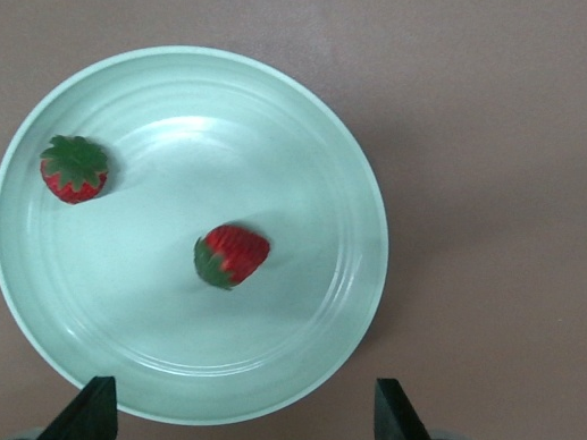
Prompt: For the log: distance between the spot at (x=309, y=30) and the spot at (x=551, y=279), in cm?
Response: 19.3 centimeters.

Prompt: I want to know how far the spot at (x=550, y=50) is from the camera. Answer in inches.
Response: 8.9 inches.

